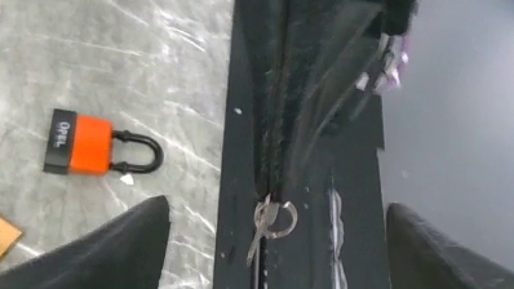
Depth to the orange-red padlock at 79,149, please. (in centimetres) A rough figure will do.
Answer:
36 centimetres
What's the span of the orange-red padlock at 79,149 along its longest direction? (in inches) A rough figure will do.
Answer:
3 inches
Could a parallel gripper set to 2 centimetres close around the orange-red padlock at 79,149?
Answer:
No
